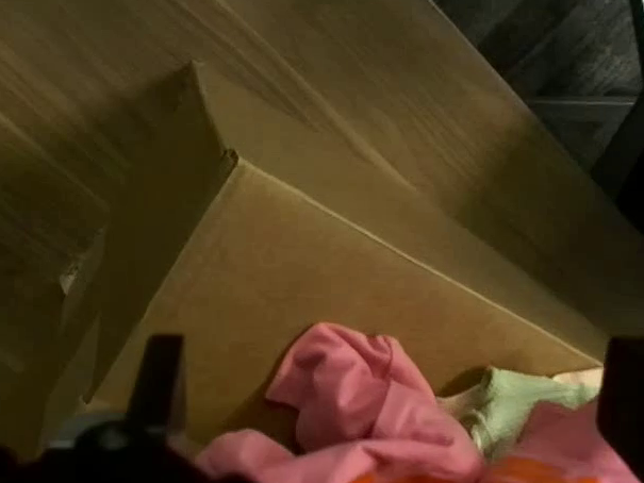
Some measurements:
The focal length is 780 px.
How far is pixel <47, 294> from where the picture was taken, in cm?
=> 61.2 cm
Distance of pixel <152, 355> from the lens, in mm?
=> 144 mm
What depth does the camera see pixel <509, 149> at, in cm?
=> 64.9 cm
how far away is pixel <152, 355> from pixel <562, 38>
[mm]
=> 1379 mm
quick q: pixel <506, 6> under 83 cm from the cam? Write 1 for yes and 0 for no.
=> 0
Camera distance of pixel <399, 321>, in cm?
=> 37.9 cm
